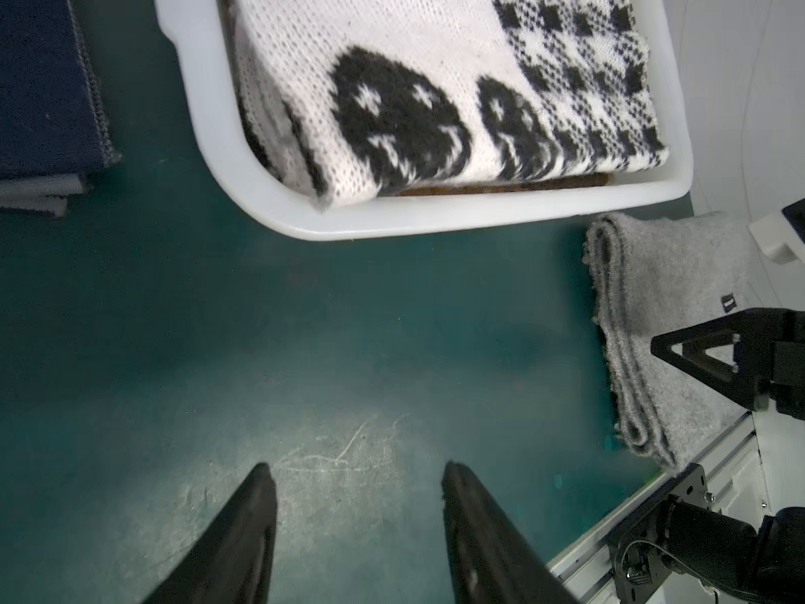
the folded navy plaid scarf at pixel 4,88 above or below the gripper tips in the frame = above
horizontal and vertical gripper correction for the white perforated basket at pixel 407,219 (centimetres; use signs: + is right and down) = 1.7, -5.3
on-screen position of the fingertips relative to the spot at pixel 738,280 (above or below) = below
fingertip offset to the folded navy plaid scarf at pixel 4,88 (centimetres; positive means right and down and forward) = -15.3, -9.8, 10.3
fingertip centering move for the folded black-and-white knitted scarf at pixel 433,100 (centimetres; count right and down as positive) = 3.2, -9.3
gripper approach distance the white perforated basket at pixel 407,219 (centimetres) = 6.9
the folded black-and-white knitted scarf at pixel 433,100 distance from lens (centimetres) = 15.5
